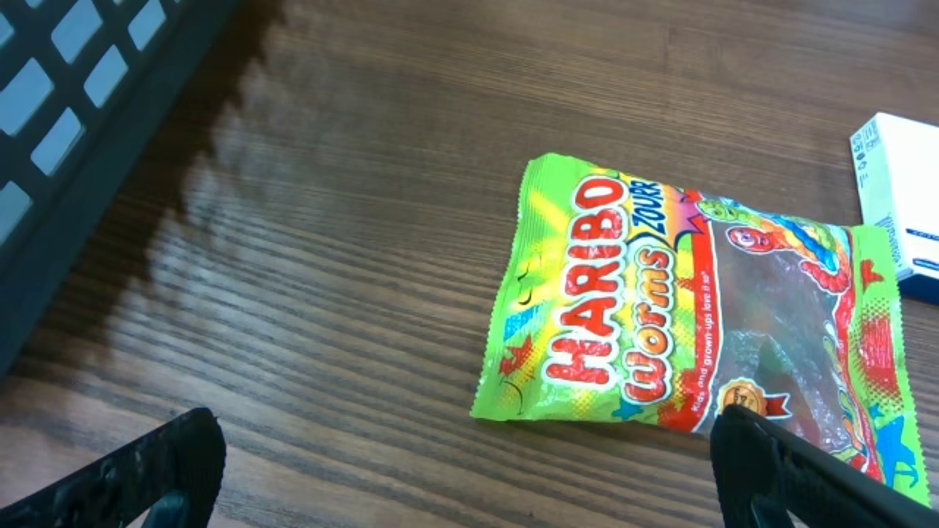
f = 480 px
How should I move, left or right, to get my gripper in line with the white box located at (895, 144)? Right
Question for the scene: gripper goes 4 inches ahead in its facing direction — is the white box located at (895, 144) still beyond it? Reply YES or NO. YES
